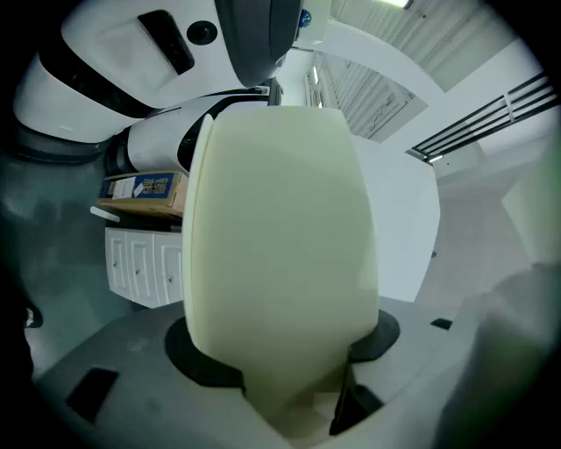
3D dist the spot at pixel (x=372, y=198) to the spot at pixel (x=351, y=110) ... 170.1 centimeters
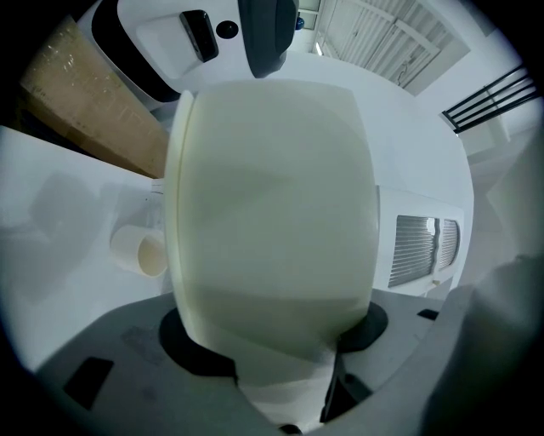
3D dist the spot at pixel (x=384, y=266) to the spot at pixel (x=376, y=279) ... 3.2 centimeters
